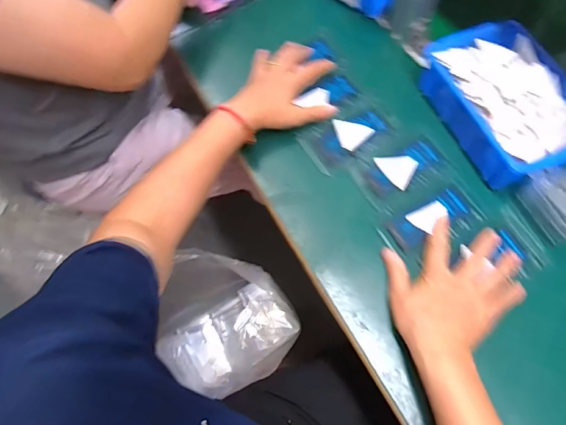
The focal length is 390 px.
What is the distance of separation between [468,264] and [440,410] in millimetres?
154

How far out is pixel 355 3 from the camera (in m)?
0.61

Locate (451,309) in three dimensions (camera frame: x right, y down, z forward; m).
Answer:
(0.173, 0.099, 0.402)

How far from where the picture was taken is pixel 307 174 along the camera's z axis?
0.52 m

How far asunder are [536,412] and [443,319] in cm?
13.6

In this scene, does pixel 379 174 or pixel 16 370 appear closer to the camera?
pixel 16 370

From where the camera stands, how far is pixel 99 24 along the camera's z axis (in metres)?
0.45

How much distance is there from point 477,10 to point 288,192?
71.0 centimetres

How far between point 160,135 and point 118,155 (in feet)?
0.30

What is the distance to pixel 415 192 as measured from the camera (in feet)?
1.60

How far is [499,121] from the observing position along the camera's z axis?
461 mm

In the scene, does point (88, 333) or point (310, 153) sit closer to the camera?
point (88, 333)

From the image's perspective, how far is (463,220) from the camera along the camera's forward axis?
466mm

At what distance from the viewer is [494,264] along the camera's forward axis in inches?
16.89

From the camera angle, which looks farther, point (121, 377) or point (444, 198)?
point (444, 198)

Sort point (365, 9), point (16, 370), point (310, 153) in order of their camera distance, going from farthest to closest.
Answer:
point (365, 9), point (310, 153), point (16, 370)

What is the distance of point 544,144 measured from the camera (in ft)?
1.47

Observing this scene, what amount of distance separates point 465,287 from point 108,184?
62.4 cm

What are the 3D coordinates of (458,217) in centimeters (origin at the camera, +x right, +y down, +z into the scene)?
(21.0, 0.6, 46.7)

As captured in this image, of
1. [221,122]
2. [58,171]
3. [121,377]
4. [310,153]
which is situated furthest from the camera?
[58,171]

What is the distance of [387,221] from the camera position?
1.578ft

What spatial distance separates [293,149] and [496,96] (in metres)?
0.25

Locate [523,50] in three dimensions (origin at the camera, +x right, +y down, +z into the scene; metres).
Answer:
(0.307, -0.206, 0.500)
